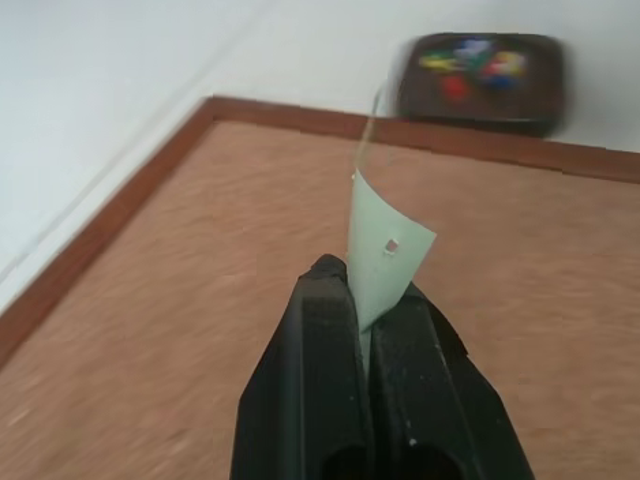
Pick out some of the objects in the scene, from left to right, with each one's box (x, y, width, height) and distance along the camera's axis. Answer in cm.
dark brown tray: [397, 33, 171, 103]; 26.6 cm
colorful push pin: [419, 53, 41, 19]; 30.3 cm
colorful push pin: [442, 75, 26, 27]; 28.3 cm
colorful push pin: [456, 38, 35, 23]; 30.7 cm
colorful push pin: [486, 74, 27, 15]; 28.2 cm
colorful push pin: [498, 52, 27, 24]; 29.1 cm

